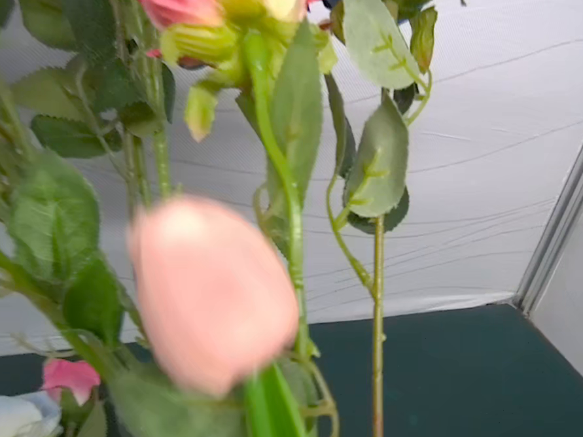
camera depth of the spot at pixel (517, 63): 522 millimeters
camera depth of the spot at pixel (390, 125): 148 millimeters
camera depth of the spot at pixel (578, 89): 557 millimeters
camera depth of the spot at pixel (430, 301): 662 millimeters
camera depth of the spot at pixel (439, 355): 576 millimeters
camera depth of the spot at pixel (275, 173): 137 millimeters
